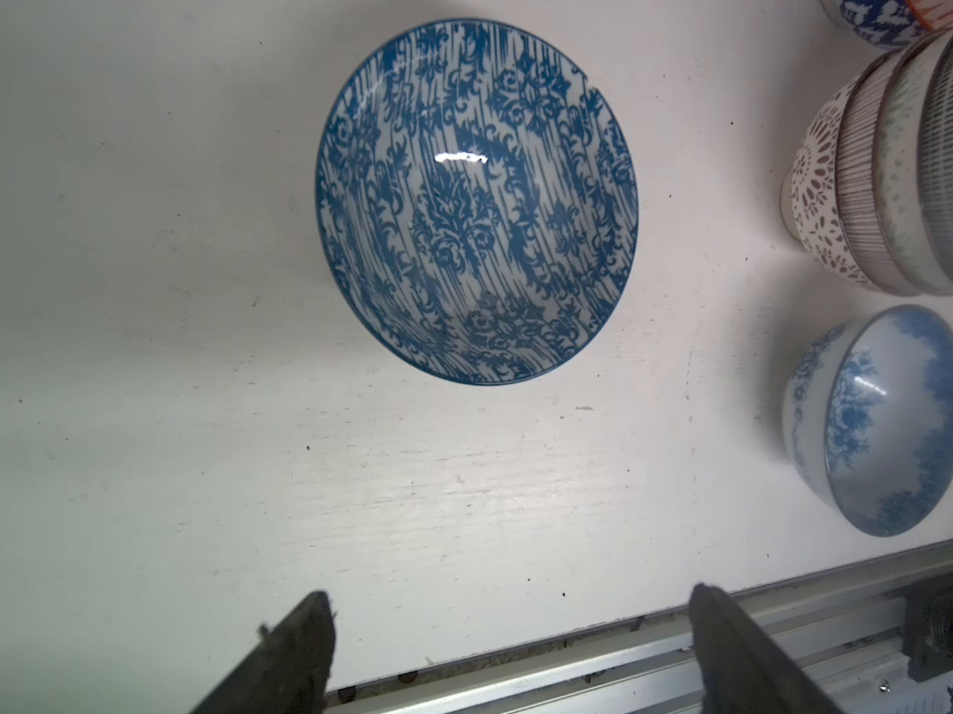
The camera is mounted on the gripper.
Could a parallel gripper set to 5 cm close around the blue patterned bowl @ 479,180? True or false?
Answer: False.
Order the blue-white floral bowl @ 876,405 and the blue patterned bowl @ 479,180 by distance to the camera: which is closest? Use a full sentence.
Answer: Of the blue-white floral bowl @ 876,405 and the blue patterned bowl @ 479,180, the shallower in depth is the blue patterned bowl.
